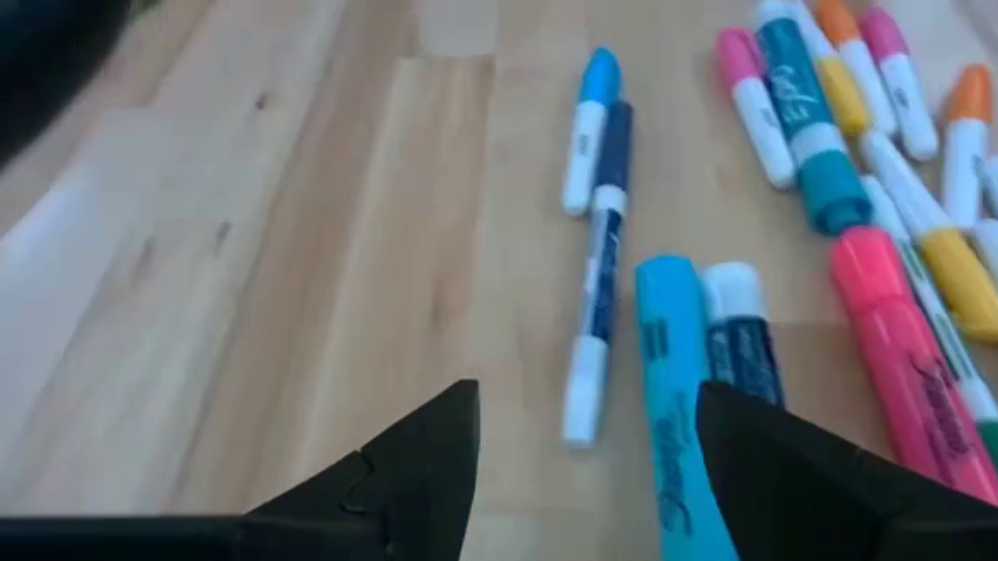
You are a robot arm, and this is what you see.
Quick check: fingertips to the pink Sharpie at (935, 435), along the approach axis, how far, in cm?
1.7 centimeters
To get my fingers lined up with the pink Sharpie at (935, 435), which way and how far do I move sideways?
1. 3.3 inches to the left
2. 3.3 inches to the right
2.
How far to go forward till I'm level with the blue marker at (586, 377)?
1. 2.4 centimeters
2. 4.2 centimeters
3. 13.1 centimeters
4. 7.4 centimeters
2.
